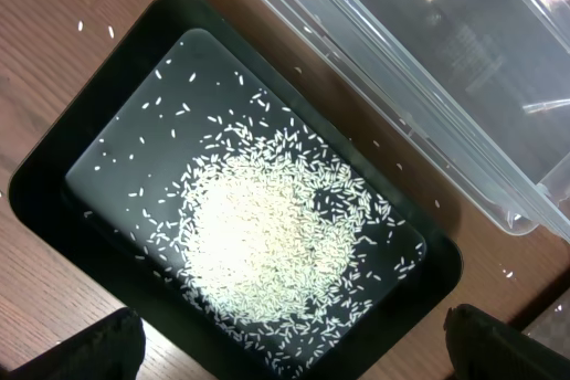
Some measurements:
- how much further does the gripper need to advance to be level with the black tray located at (x=41, y=188)
- around 16.0 cm
- The black tray located at (x=41, y=188): left or right of the hand?
- left
